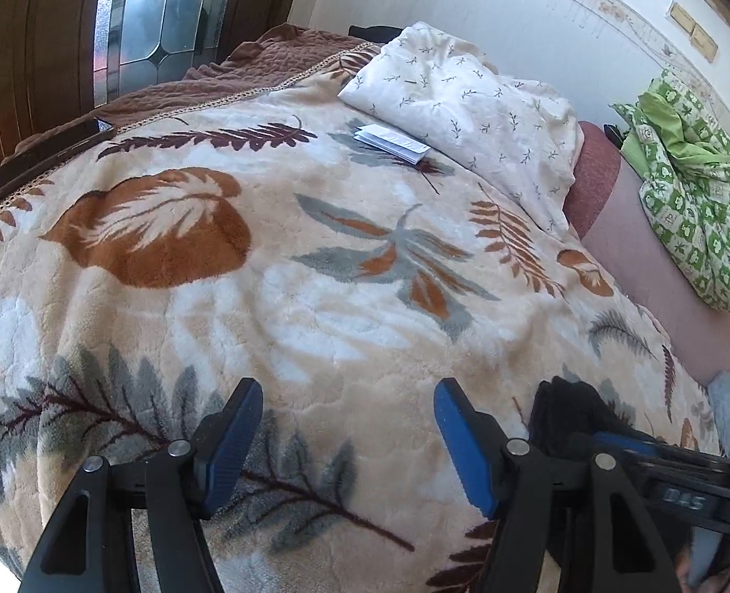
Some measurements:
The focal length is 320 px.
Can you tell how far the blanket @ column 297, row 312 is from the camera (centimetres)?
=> 16.5
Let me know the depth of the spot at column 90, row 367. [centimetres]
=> 10.0
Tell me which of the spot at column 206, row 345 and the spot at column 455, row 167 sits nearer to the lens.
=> spot at column 206, row 345
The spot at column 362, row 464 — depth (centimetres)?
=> 12.4
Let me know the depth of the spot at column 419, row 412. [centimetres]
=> 13.9
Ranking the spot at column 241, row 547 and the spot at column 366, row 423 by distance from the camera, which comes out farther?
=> spot at column 366, row 423
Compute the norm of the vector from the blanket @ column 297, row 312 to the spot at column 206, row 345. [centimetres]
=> 5.1
